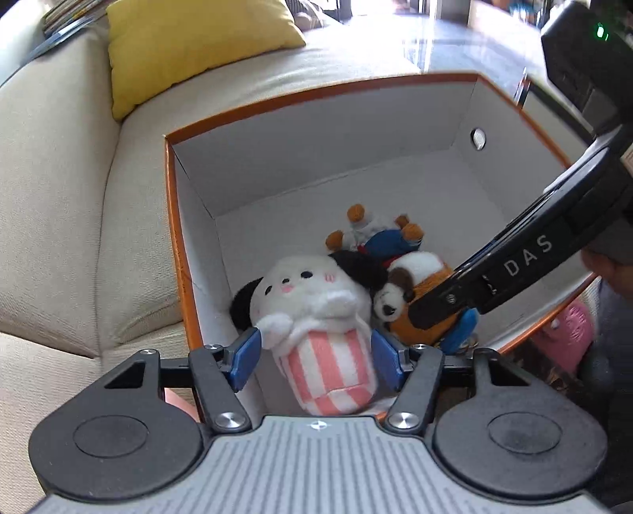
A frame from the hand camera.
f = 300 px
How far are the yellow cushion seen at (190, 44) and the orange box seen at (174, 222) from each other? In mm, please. 528 millimetres
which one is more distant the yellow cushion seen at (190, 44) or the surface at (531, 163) The yellow cushion seen at (190, 44)
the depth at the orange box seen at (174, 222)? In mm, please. 167 millimetres
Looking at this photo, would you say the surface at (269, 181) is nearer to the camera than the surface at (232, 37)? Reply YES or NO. YES
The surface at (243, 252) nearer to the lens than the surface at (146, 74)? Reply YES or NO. YES
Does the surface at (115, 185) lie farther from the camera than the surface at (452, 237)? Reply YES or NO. YES
